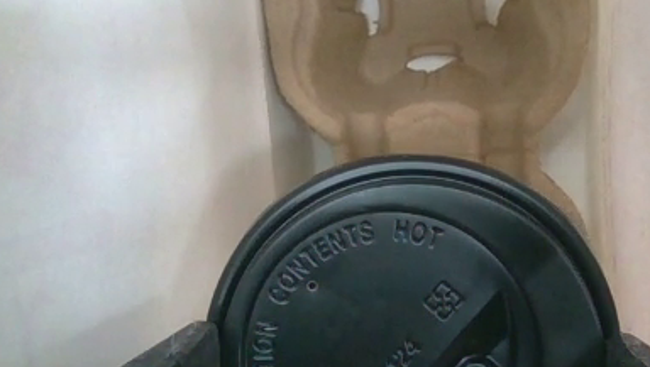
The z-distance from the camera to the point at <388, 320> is 13.6 cm.
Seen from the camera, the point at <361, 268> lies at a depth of 13.8 cm.
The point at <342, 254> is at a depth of 13.8 cm.
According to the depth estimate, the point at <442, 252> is 13.5 cm from the camera.
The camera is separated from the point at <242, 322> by 14.0 cm.
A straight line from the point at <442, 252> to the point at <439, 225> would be 0.5 cm long.
